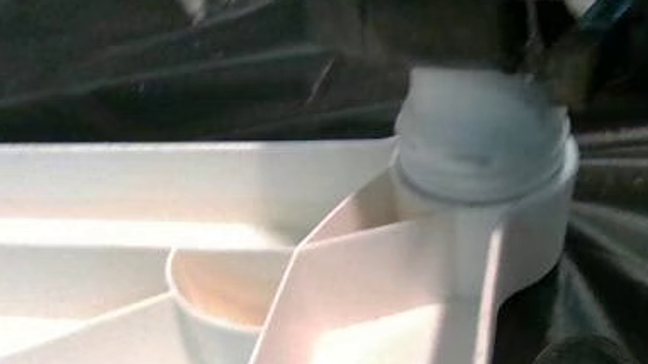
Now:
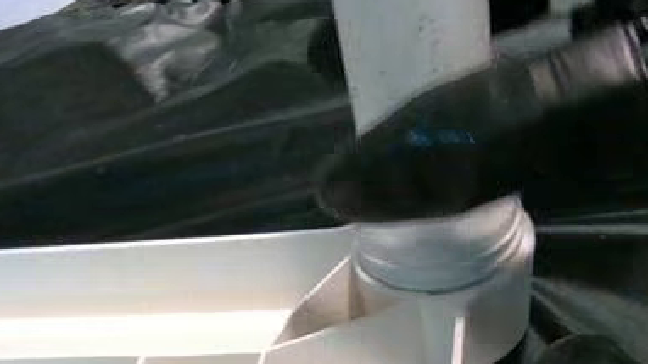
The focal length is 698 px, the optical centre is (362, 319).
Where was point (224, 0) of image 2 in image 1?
out of view
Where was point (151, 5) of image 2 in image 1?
out of view
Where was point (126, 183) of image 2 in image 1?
[163, 94]
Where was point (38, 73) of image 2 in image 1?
out of view
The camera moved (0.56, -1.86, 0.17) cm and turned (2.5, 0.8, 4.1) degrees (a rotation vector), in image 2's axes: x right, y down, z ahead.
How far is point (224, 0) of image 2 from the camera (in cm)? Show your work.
In image 1: out of view, so can't triangulate
Depth by eye ≈ 45.9 cm
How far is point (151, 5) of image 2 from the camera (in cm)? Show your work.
In image 1: out of view, so can't triangulate
Depth by eye ≈ 47.9 cm
